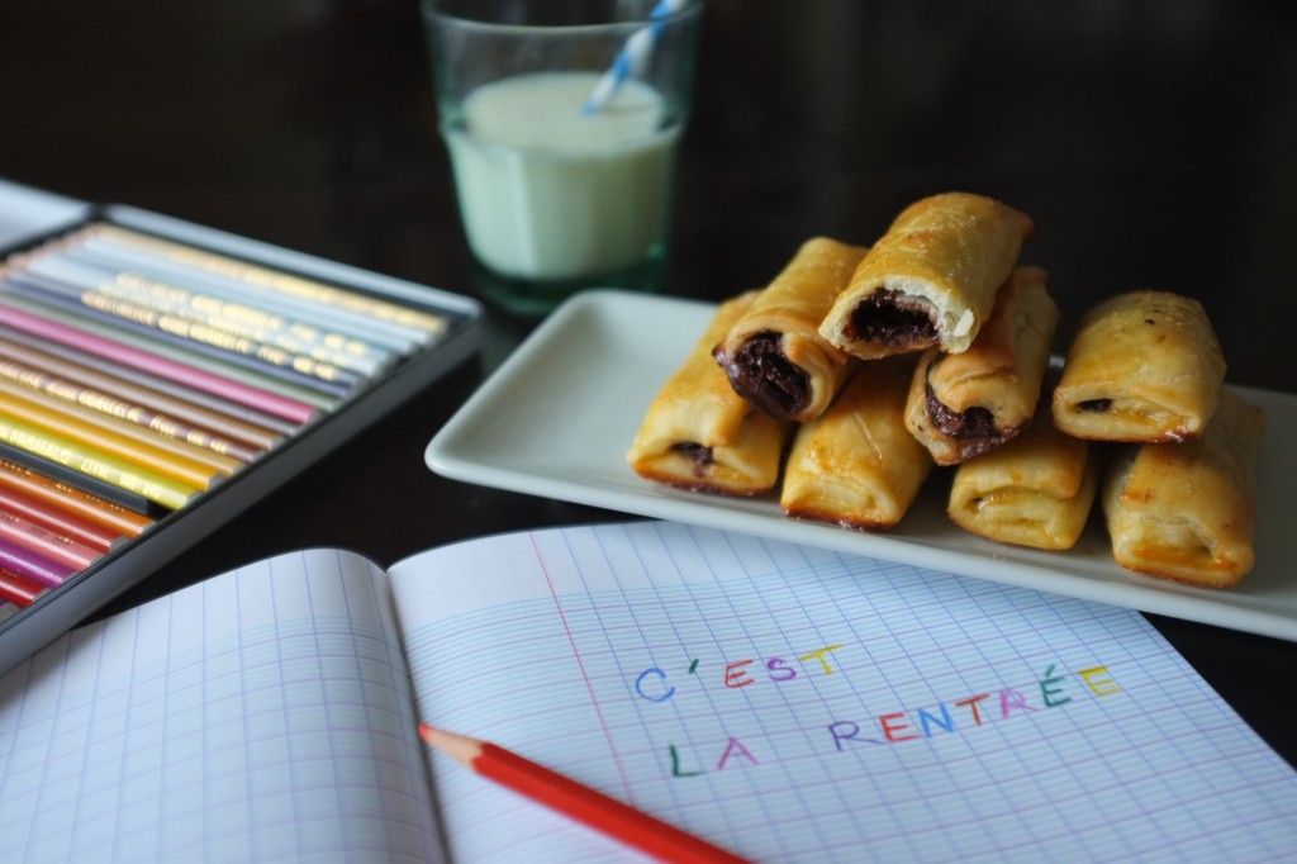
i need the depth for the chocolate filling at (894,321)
48.7 centimeters
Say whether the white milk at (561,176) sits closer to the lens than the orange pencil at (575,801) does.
Nope
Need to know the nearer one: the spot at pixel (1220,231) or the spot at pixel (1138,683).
The spot at pixel (1138,683)
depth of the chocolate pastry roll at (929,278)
47.0 centimeters
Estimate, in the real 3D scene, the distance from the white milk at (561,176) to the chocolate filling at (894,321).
18.0 centimeters
